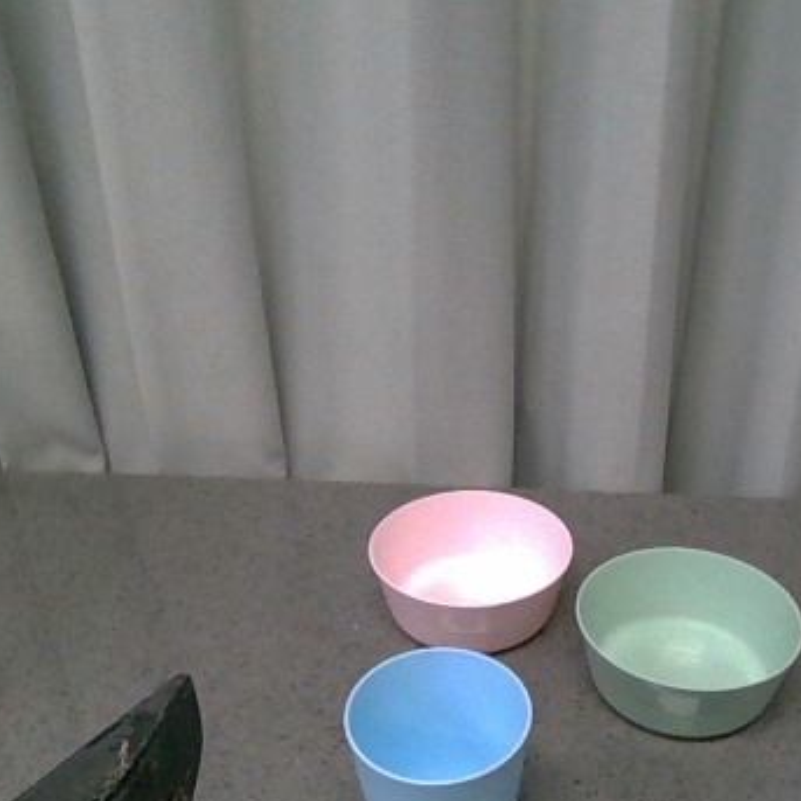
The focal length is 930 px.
For alignment with the cup seen at <435, 715>, is a left correction of the hand required?
A. Yes
B. No
A
vertical distance from gripper axis to the cup seen at <435, 715> (tool frame)?
A. 23.3 cm down
B. 23.3 cm up
A
Forward distance along the gripper's pointing direction, fingertips to the cup seen at <435, 715>?
A. 43.0 cm
B. 24.3 cm
C. 76.2 cm
D. 135.0 cm
B
